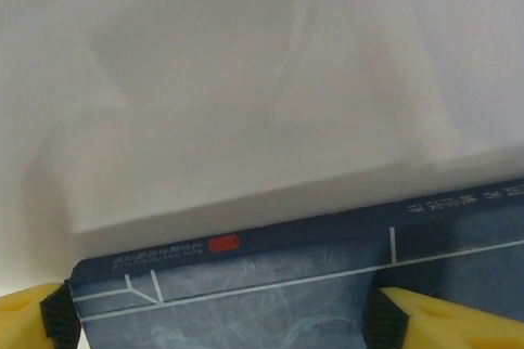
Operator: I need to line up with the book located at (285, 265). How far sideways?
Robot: Right 1.2 cm
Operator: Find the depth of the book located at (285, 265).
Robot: 8.7 cm
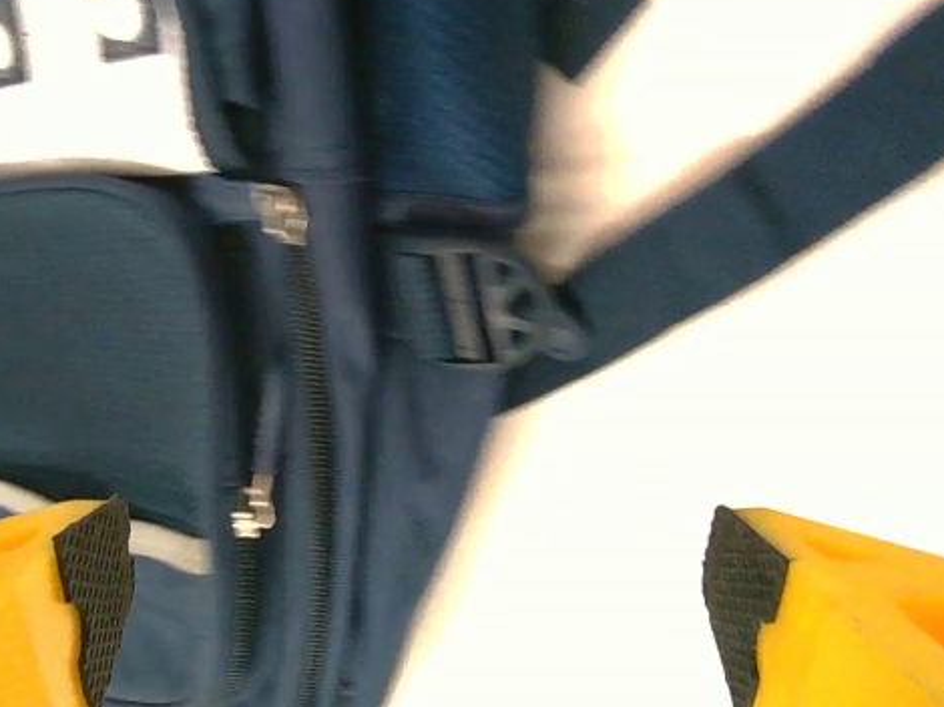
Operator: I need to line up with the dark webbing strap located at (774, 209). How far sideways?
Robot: Right 7.3 cm
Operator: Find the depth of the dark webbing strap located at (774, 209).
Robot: 16.2 cm
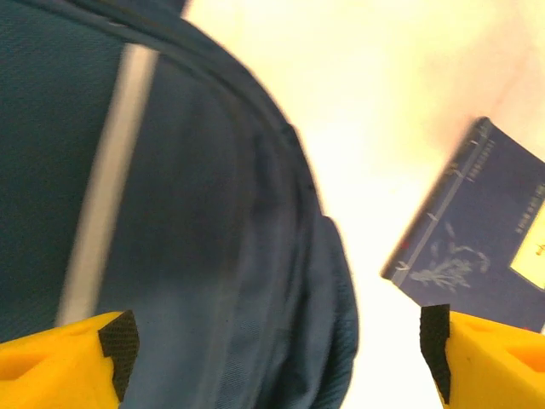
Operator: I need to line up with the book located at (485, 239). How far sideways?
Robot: Right 17.9 cm
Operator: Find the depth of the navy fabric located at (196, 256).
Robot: 14.7 cm
